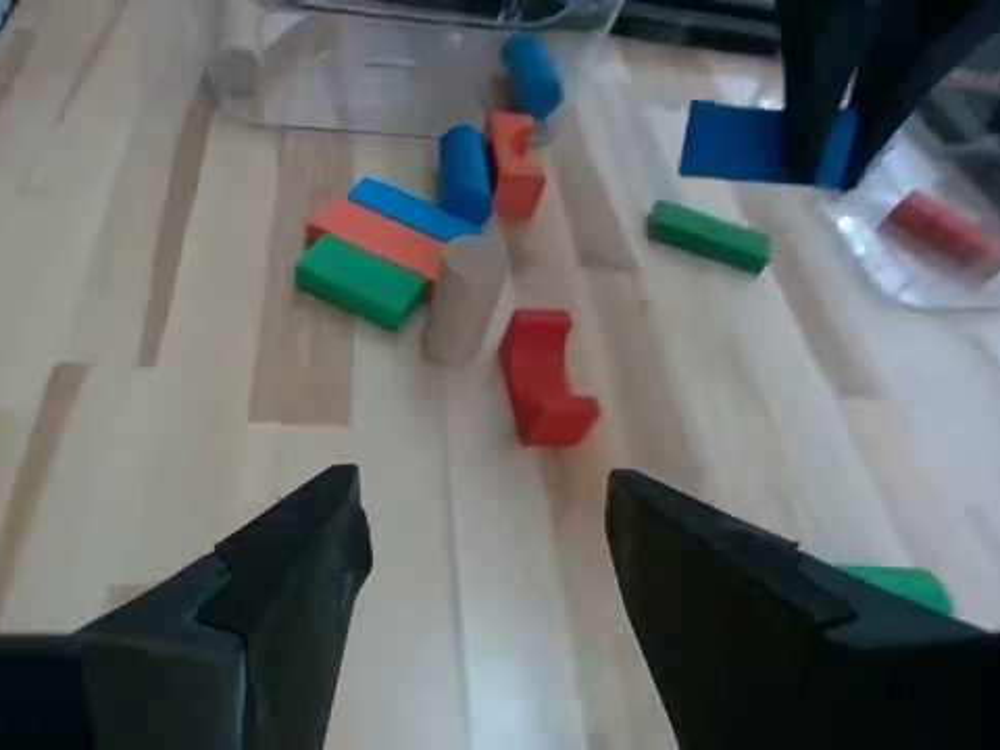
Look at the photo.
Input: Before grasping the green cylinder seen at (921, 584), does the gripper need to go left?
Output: no
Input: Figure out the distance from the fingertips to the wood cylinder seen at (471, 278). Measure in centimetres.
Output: 19.3 cm
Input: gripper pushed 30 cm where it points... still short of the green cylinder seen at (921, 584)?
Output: no
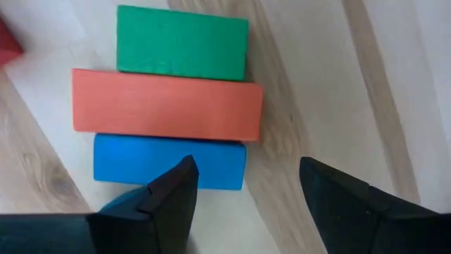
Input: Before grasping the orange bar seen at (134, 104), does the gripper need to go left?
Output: yes
